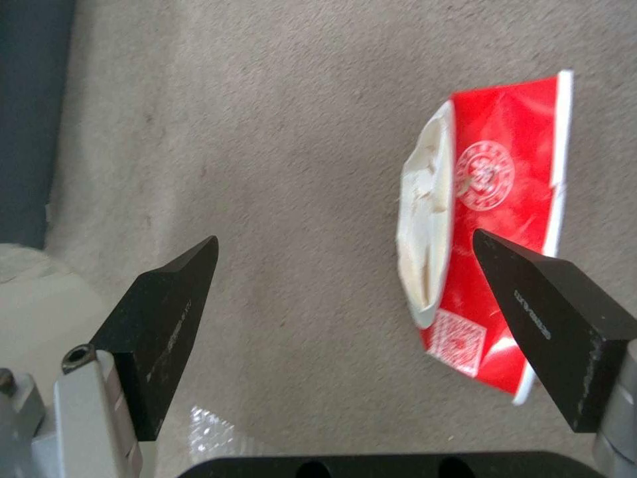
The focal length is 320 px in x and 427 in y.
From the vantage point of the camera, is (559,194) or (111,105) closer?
(559,194)

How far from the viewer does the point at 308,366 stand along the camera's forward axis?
309 mm

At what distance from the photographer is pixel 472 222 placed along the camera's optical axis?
234 mm

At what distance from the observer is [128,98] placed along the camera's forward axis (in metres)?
0.48

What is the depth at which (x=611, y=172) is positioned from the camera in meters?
0.21

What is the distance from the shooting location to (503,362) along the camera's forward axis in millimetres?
222

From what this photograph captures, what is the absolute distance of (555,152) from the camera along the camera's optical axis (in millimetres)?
212

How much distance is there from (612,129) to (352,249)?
0.20 m

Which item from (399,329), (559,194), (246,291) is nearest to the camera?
(559,194)

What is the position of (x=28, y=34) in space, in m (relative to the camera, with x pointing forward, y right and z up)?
(0.499, -0.456, 0.241)

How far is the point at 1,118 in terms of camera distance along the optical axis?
1.575 feet

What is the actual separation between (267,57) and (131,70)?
0.26 m

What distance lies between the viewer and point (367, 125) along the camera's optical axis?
29.9 cm

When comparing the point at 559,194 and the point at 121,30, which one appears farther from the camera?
the point at 121,30

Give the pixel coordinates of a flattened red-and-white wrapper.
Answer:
(497, 219)

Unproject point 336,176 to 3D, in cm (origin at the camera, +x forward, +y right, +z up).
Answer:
(31.0, 1.6, 4.5)

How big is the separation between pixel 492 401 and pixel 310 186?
207 mm

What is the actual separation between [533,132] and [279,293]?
0.787 feet
